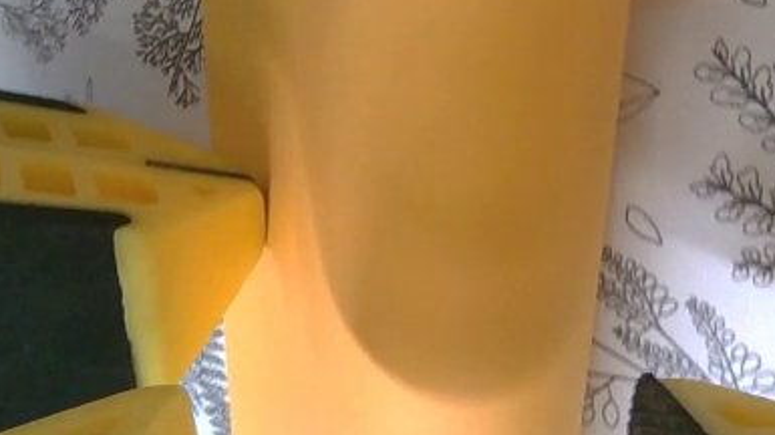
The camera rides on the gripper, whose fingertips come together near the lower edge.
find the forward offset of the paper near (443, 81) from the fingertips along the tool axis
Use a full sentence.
Counting only the direction the gripper points, the paper near (443, 81) is ahead of the jaw tips by 23 mm.
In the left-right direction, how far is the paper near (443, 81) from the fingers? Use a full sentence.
Laterally, the paper near (443, 81) lies away from the gripper tips by 3 mm right.
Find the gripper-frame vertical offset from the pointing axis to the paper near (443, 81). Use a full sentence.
The gripper's vertical error to the paper near (443, 81), expressed in its own frame, is 34 mm up.
